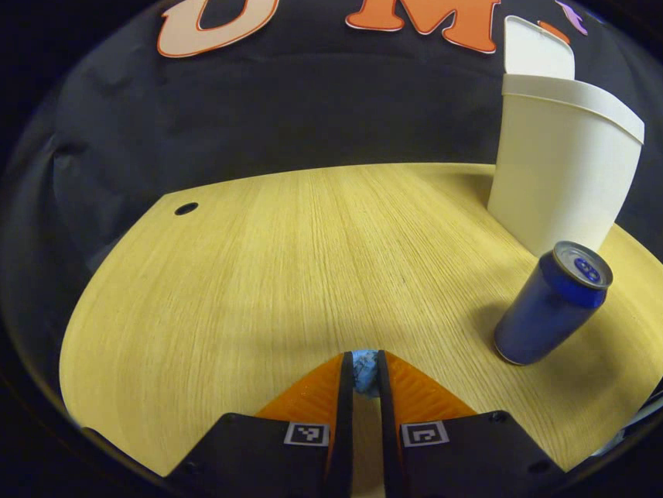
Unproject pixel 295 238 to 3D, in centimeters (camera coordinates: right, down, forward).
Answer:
(-5.0, -1.7, 33.4)

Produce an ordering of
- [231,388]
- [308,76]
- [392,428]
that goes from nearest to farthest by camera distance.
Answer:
[392,428] < [231,388] < [308,76]

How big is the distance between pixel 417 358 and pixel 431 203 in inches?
12.05

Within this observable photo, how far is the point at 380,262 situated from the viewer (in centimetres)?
28.1

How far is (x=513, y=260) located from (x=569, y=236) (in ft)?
0.309

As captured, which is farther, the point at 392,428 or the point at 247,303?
the point at 247,303

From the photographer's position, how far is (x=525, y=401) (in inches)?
4.71

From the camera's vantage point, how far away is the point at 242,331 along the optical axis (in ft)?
0.705

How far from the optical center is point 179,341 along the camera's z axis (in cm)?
20.2

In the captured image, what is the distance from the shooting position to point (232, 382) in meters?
0.170

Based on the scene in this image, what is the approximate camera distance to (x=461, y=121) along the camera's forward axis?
47.7cm

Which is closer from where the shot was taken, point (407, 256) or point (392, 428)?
point (392, 428)

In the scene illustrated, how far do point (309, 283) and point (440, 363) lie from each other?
159 mm

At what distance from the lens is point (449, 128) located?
0.491 m

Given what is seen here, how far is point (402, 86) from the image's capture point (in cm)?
41.0

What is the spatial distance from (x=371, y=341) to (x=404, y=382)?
10.8 cm

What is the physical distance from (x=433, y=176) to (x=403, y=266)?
33.7cm

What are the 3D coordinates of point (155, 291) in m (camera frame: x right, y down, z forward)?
(-0.233, 0.061, 0.260)

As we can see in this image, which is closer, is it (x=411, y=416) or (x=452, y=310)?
(x=411, y=416)

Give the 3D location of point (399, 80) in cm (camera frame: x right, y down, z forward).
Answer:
(12.8, -41.0, 39.8)

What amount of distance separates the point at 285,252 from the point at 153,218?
1.178 feet

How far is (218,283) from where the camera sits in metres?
0.270

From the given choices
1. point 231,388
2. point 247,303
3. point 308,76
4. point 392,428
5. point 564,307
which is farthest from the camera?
point 308,76
